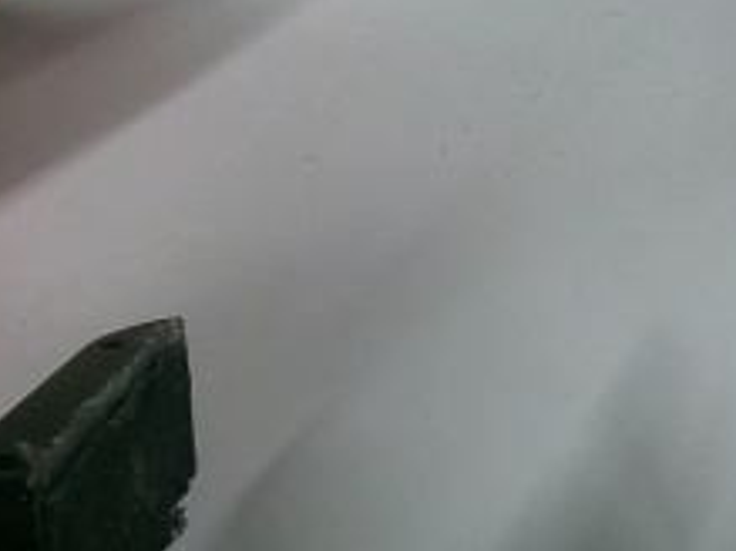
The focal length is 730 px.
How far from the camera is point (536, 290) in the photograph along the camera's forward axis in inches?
5.74

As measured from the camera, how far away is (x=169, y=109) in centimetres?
16.9

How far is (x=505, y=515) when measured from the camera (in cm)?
12.2

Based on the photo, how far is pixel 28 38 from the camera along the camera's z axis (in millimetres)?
180

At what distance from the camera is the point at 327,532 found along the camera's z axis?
12.0 cm

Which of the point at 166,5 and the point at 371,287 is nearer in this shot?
the point at 371,287

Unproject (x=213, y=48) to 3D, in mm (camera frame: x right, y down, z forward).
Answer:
(-36, -54, 180)

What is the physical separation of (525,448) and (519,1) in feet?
0.404

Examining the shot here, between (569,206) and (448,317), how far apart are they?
0.040 meters

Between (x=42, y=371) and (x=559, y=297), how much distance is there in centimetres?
9.9

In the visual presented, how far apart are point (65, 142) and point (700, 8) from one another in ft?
0.541

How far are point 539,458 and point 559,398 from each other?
0.013 m

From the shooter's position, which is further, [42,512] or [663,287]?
[663,287]

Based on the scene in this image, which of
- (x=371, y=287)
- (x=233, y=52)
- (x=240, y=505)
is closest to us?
(x=240, y=505)

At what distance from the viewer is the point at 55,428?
70mm

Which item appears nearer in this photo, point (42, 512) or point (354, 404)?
point (42, 512)

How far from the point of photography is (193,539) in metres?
0.119

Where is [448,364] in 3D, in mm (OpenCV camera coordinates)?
(15, 17, 137)

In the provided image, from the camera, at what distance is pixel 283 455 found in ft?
0.415

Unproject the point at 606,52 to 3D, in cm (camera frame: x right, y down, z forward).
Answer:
(6.1, -5.7, 18.5)

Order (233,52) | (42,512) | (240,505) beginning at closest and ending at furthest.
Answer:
(42,512) → (240,505) → (233,52)

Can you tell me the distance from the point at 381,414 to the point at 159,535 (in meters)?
0.051

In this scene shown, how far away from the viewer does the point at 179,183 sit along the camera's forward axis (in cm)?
15.7
